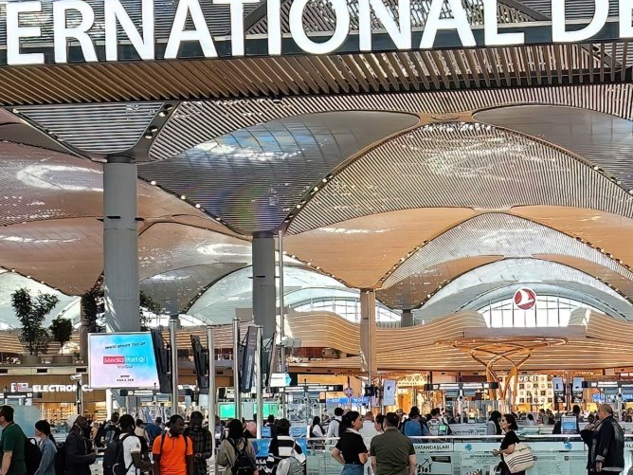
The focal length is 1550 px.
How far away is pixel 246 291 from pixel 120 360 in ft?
164

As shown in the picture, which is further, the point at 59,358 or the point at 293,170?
the point at 59,358

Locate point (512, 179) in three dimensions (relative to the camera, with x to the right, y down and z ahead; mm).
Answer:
(5510, -1622, 43385)

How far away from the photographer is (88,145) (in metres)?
36.2

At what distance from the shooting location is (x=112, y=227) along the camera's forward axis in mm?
37323

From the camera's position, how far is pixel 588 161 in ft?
128

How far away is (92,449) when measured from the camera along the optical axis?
1838 centimetres

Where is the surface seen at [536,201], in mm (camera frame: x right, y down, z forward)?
(6554, -1062, 45788)

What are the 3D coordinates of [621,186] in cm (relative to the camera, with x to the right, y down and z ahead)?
(809, -135, 4064)

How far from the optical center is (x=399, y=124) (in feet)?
124

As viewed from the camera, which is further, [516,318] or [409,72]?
[516,318]

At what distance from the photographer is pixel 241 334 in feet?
69.9

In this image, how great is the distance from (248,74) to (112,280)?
76.6 ft

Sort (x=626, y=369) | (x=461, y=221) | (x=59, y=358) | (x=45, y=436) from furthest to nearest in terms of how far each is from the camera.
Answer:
(x=626, y=369) > (x=59, y=358) > (x=461, y=221) > (x=45, y=436)

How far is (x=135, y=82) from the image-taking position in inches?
618

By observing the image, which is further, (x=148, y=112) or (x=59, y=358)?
(x=59, y=358)

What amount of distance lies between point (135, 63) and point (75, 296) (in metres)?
56.6

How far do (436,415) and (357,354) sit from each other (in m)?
40.7

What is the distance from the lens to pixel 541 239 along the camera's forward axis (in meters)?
57.0

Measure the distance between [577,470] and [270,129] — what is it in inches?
787

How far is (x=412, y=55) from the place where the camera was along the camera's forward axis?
14327 millimetres

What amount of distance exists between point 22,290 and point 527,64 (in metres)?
48.9

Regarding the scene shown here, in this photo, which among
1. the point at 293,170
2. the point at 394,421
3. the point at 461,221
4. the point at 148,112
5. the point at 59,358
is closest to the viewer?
the point at 394,421
